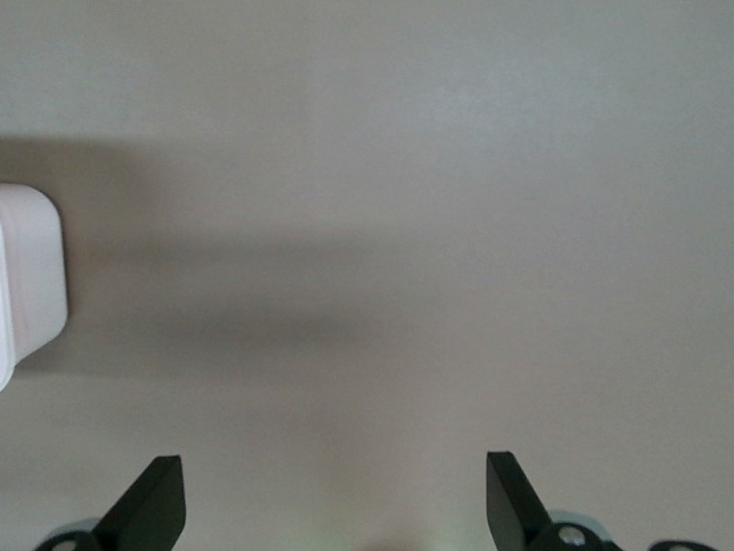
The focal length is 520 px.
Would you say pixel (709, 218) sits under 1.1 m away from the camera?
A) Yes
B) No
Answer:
A) Yes
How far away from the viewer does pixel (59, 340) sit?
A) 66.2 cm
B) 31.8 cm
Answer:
A) 66.2 cm
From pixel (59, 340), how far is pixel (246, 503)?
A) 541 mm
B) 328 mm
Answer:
B) 328 mm
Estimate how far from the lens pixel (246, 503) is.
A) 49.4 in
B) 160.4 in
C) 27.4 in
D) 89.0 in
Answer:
C) 27.4 in
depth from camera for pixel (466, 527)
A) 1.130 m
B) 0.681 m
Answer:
B) 0.681 m
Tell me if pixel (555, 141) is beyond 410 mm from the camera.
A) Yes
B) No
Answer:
A) Yes
